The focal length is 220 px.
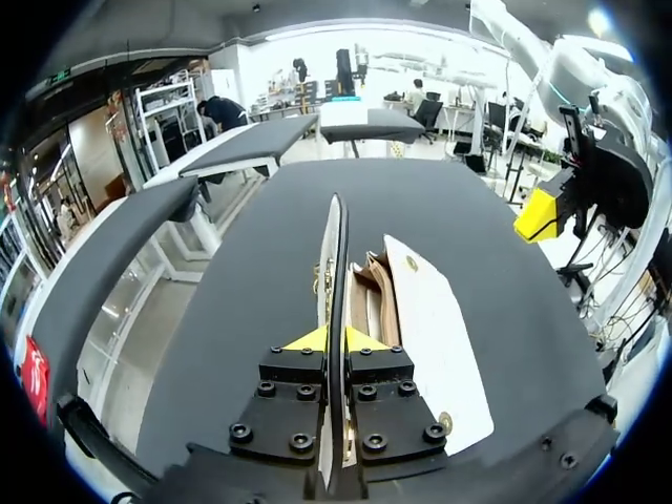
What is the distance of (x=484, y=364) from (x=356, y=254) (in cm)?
26.8

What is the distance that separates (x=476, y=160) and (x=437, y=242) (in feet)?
6.03

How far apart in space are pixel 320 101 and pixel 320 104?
0.12 m

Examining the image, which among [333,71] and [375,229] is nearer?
[375,229]

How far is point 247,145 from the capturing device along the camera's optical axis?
1242mm

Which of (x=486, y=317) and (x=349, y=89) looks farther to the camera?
(x=349, y=89)

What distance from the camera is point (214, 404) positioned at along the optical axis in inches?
7.69

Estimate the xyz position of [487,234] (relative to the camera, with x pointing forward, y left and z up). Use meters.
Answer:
(0.384, -0.316, 0.032)

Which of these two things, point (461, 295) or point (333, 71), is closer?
point (461, 295)

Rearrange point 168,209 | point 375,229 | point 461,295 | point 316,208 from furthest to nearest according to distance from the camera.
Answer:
1. point 168,209
2. point 316,208
3. point 375,229
4. point 461,295

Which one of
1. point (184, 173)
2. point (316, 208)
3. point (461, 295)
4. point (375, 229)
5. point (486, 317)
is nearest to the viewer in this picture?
point (486, 317)

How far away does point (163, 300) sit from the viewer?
128.4 centimetres

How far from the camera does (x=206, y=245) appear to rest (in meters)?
1.15

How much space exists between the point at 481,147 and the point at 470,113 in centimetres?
337.0

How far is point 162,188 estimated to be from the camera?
0.91m

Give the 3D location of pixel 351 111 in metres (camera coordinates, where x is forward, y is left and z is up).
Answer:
(1.344, -0.109, 0.970)

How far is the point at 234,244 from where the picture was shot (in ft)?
1.44

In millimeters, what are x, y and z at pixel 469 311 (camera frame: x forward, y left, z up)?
(266, -190, -87)

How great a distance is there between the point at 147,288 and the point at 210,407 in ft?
5.30

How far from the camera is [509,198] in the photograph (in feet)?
5.67

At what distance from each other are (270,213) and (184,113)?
406.3 cm

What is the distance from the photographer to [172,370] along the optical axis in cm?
22.5

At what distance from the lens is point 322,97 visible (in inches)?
167.25
